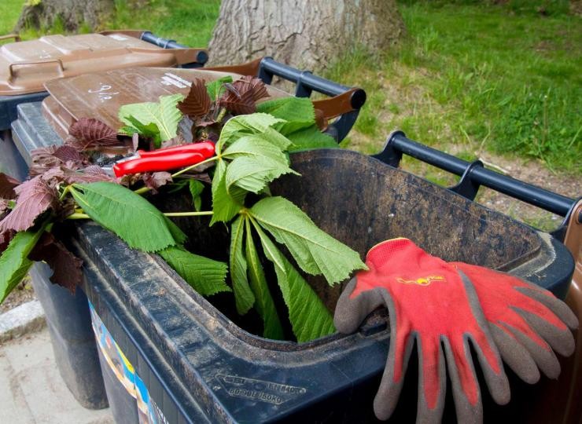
1. i need the depth for the red glove at (429, 323)
Answer in a sentence.
The distance between the lens and the red glove at (429, 323) is 89.5 cm.
